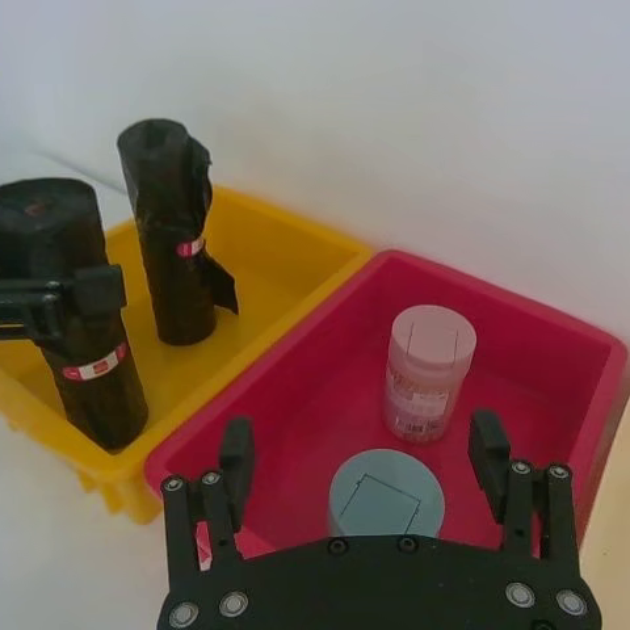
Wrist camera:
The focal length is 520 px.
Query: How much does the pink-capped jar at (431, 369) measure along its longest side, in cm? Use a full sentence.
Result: From one end to the other, the pink-capped jar at (431, 369) is roughly 8.9 centimeters.
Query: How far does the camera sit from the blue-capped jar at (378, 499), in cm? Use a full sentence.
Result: The z-distance from the camera to the blue-capped jar at (378, 499) is 21.9 centimeters.
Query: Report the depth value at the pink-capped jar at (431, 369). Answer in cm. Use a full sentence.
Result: In camera coordinates, the pink-capped jar at (431, 369) has a depth of 28.8 centimeters.
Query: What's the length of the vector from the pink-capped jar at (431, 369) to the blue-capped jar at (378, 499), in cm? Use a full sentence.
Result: As the crow flies, the pink-capped jar at (431, 369) to the blue-capped jar at (378, 499) is 9.1 centimeters.
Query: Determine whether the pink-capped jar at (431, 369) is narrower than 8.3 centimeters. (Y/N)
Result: Y
